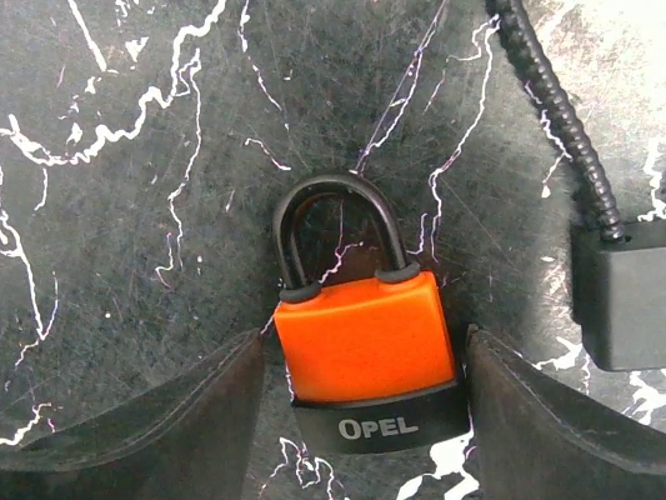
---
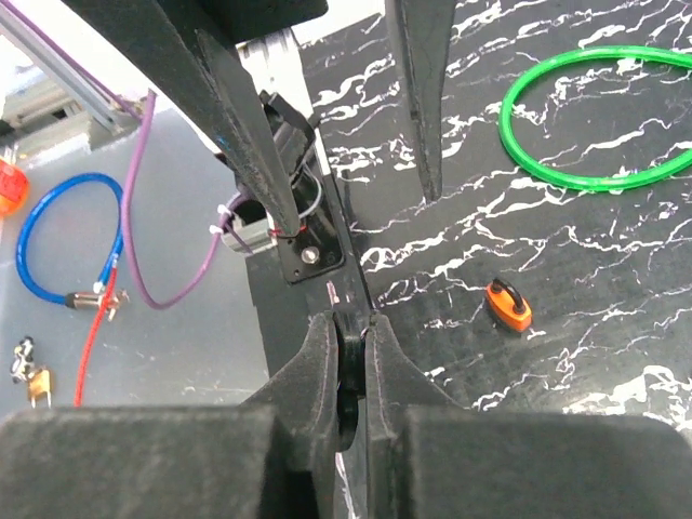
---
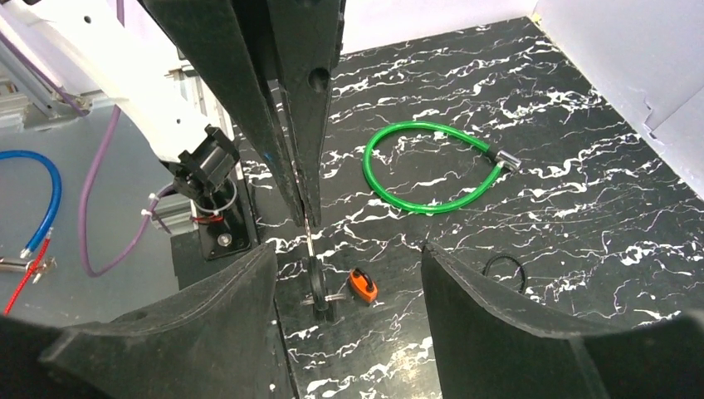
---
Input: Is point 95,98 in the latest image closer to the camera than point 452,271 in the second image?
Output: no
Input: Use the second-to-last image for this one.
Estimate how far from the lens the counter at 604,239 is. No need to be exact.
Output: 43 cm
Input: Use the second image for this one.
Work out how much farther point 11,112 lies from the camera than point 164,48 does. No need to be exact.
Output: 68 cm
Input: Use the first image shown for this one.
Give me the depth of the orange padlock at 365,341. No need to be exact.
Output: 13 cm
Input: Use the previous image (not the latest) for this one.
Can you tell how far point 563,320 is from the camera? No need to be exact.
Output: 41 cm
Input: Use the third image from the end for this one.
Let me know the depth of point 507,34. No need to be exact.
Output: 12 cm
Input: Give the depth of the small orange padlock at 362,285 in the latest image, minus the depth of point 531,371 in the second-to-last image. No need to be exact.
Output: 6 cm
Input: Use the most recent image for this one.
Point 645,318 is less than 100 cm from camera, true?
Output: yes
